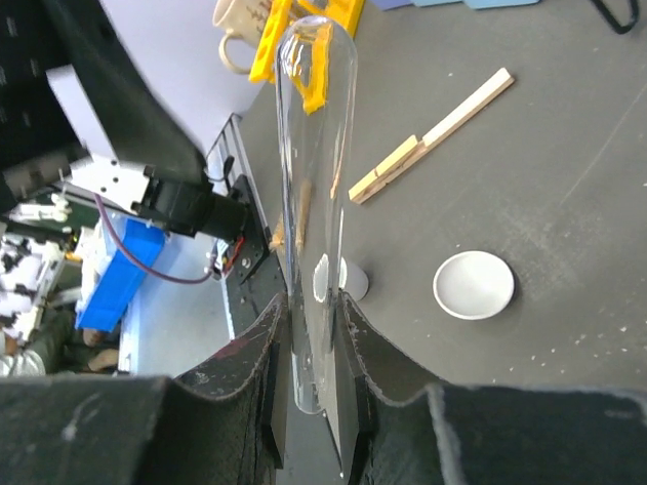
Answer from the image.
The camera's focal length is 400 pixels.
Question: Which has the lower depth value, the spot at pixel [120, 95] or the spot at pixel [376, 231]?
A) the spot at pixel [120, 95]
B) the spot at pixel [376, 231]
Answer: A

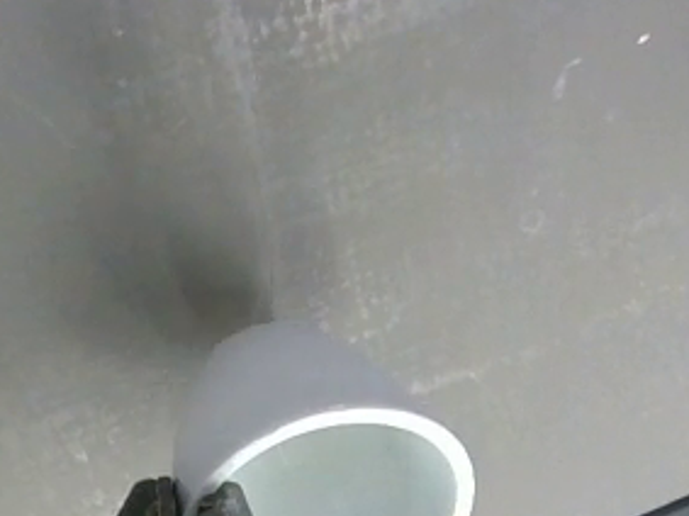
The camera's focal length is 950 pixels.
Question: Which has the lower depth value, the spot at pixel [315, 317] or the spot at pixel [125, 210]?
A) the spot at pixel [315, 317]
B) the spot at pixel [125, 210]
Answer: B

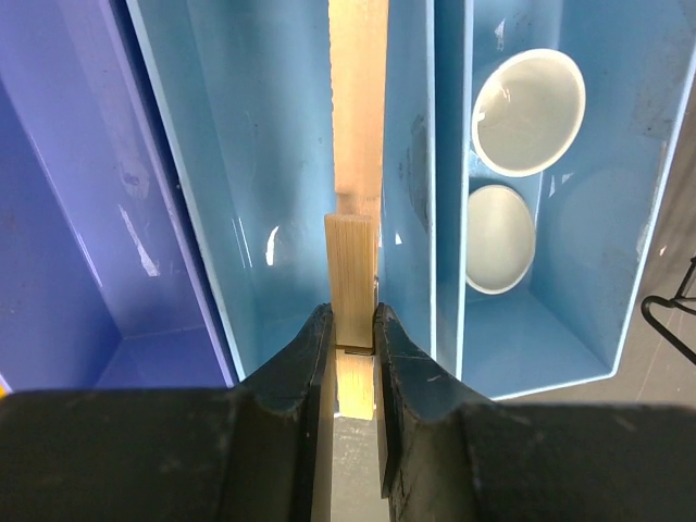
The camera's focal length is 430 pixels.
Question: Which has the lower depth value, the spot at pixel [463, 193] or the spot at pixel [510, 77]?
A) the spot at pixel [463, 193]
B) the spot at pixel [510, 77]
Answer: A

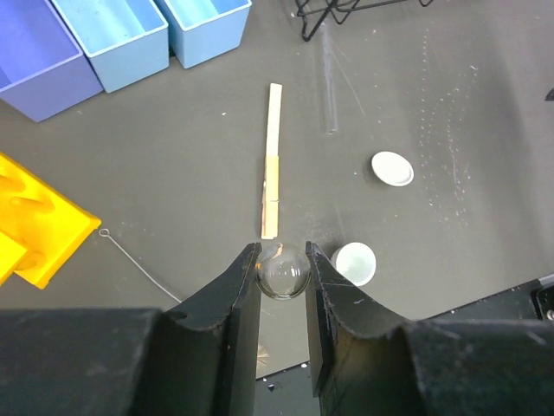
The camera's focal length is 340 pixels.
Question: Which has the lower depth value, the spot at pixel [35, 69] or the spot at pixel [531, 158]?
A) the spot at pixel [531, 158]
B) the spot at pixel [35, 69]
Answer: B

